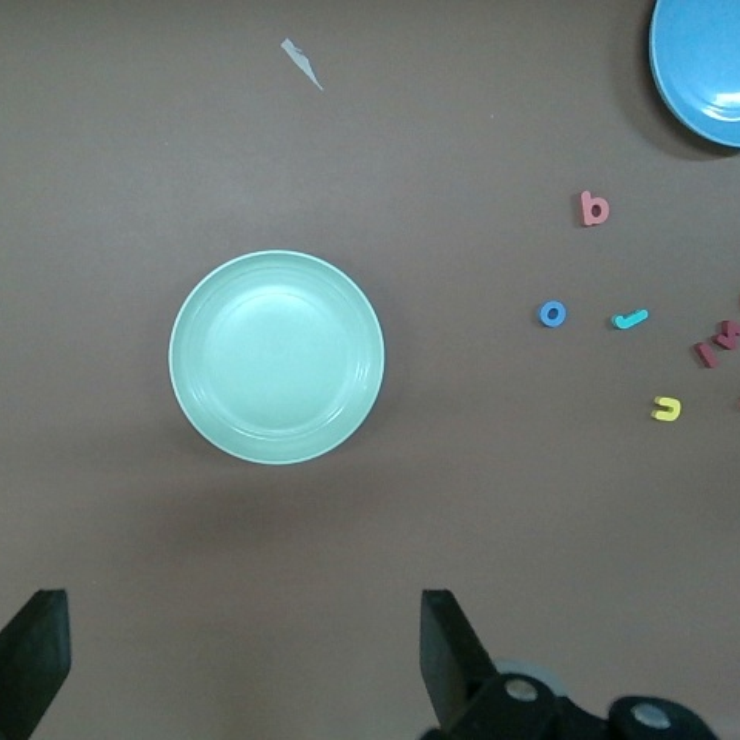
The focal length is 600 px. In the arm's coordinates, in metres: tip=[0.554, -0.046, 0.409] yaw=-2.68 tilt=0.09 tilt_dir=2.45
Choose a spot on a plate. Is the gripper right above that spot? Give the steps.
Plate: pixel (276, 347)
Going straight down, the gripper lands at: (257, 369)
Error right in the image ≈ 0.018 m
Error up in the image ≈ 0.021 m
Image right, in the arm's axes = (cos(yaw), sin(yaw)) = (cos(-2.68), sin(-2.68)) = (-0.895, -0.445)
Image up, in the arm's axes = (-sin(yaw), cos(yaw)) = (0.445, -0.895)
Move = error right × image right + error up × image up = 0.018 × (-0.895, -0.445) + 0.021 × (0.445, -0.895) = (-0.007, -0.027) m
Goal = tip + move = (0.554, -0.046) + (-0.007, -0.027) = (0.547, -0.073) m
Length of the move = √((-0.007)² + (-0.027)²) = 0.028 m
Lined up (within 0.02 m)? 0.028 ≥ 0.02, so no
